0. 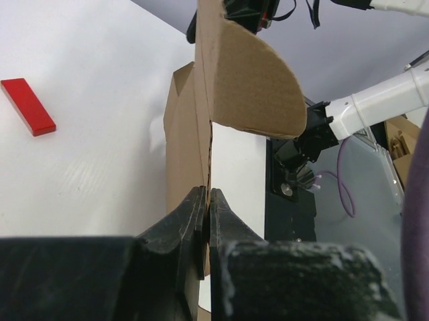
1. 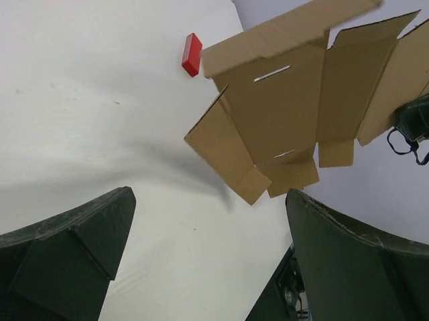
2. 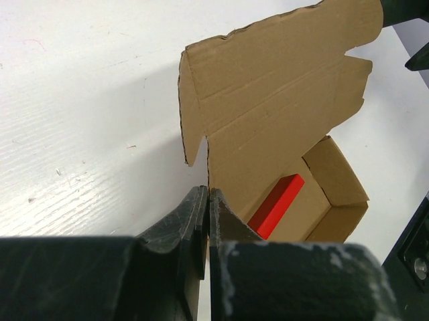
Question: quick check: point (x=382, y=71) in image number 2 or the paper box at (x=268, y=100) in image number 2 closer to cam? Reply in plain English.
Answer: Of point (x=382, y=71) in image number 2 and the paper box at (x=268, y=100) in image number 2, the camera is closer to the paper box at (x=268, y=100) in image number 2.

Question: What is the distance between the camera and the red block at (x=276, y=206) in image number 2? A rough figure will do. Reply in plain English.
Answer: The distance from the camera to the red block at (x=276, y=206) in image number 2 comes out to 27cm.

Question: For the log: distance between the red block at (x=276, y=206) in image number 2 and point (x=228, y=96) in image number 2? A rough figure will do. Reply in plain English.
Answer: Between the red block at (x=276, y=206) in image number 2 and point (x=228, y=96) in image number 2, the distance is 15cm.

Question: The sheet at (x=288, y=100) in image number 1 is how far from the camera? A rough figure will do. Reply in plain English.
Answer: The sheet at (x=288, y=100) in image number 1 appears at a camera distance of 25cm.

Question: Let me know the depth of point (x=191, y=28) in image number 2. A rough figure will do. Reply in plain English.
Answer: Seen from the camera, point (x=191, y=28) in image number 2 lies at a depth of 31cm.

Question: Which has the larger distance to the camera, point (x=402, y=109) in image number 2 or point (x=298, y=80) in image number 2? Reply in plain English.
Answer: Depth comparison of point (x=402, y=109) in image number 2 and point (x=298, y=80) in image number 2: the farther is point (x=402, y=109) in image number 2.

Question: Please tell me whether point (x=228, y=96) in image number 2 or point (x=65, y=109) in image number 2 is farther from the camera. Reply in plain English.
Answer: From the camera's viewpoint, the farther of point (x=228, y=96) in image number 2 and point (x=65, y=109) in image number 2 is point (x=65, y=109) in image number 2.

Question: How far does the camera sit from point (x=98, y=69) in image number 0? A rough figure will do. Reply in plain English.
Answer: Point (x=98, y=69) in image number 0 appears at a camera distance of 45cm.

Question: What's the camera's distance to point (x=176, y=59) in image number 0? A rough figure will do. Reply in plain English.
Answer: The camera sees point (x=176, y=59) in image number 0 at a depth of 58cm.

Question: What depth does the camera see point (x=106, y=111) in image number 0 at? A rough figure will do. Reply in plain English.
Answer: The camera is separated from point (x=106, y=111) in image number 0 by 42cm.

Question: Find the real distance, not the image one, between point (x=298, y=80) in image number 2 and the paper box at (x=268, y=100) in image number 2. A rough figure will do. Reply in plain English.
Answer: Going straight from point (x=298, y=80) in image number 2 to the paper box at (x=268, y=100) in image number 2 covers 4cm.

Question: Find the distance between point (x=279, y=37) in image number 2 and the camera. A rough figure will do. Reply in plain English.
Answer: The camera sees point (x=279, y=37) in image number 2 at a depth of 17cm.

